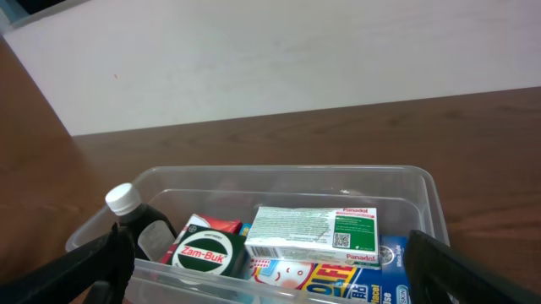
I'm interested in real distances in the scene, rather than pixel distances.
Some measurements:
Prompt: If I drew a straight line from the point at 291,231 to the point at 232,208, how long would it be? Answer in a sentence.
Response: The distance from the point at 291,231 to the point at 232,208 is 0.095m.

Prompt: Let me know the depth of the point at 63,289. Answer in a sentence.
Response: Measured from the camera, the point at 63,289 is 0.064m away.

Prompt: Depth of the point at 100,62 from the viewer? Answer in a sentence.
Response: The camera sees the point at 100,62 at a depth of 0.757m.

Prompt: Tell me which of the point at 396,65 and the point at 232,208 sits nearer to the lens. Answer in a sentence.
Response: Checking the point at 396,65 against the point at 232,208, the one with less depth is the point at 232,208.

